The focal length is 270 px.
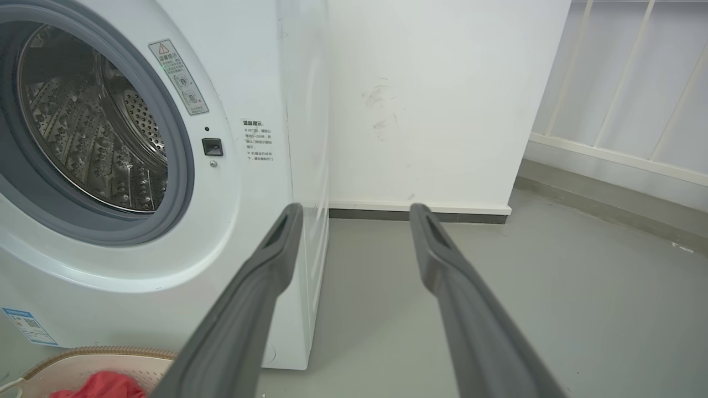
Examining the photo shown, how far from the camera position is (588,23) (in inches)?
45.58

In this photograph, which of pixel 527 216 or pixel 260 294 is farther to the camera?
pixel 527 216

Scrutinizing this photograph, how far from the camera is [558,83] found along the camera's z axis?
4.268 ft

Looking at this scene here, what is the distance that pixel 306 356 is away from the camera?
0.537 metres

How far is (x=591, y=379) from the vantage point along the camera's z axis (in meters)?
0.556

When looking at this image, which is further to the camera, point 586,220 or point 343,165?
point 586,220

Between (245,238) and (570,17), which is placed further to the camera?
(570,17)

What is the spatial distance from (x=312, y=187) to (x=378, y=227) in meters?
0.572

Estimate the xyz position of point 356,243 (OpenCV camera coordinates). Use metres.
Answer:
(0.010, 0.168, 0.959)

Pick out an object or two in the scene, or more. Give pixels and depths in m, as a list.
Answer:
- white wall (442,100): 0.887 m
- warning sticker (178,77): 0.305 m

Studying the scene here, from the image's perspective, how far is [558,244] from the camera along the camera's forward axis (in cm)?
97.7

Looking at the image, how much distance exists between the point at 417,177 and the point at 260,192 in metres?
0.750

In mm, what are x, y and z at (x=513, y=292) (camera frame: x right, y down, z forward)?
(458, 278, 779)

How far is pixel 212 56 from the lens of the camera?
0.277 meters

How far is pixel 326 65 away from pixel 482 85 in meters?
0.525

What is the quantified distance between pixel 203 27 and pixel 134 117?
2.052ft

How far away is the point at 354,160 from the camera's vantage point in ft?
3.242

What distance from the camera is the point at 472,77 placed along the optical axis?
2.801 ft
